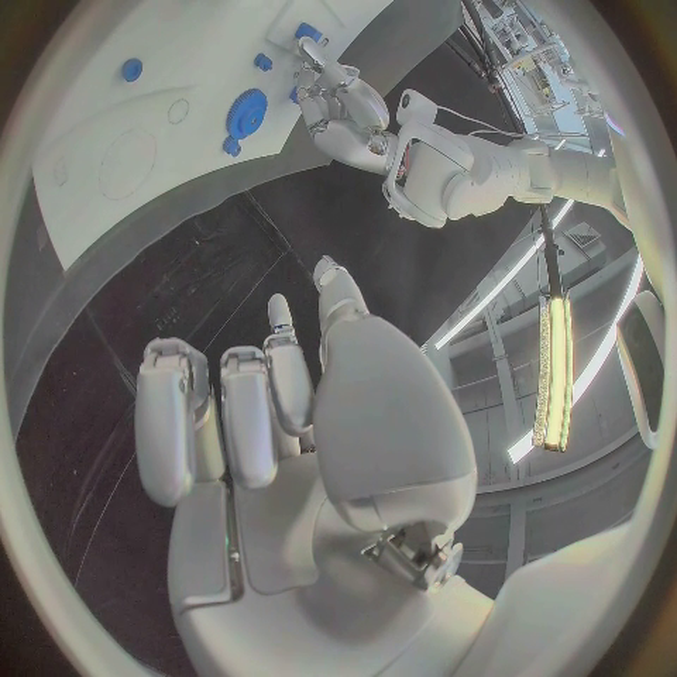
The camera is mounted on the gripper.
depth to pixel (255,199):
0.83 m.
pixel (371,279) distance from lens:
1.09 m.
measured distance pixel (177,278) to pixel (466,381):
3.39 m.
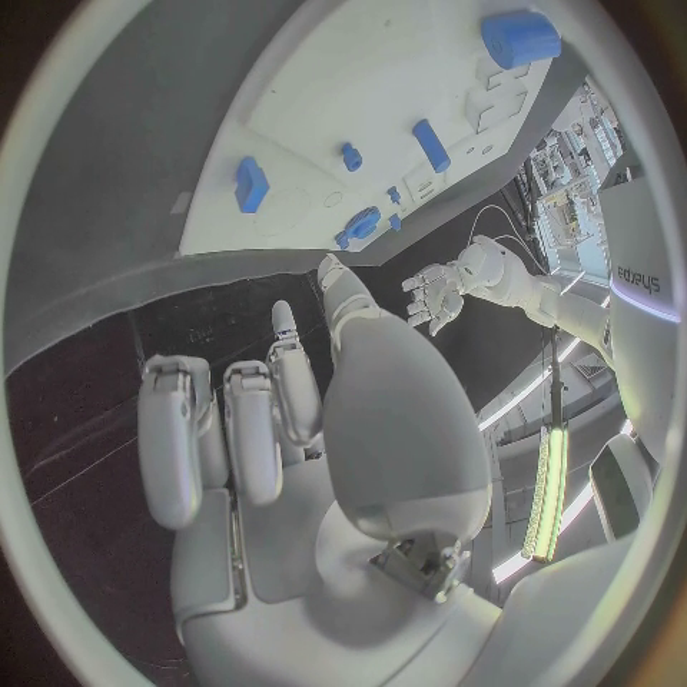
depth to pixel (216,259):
0.19 m.
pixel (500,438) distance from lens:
2.17 m.
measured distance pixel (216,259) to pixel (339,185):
0.15 m.
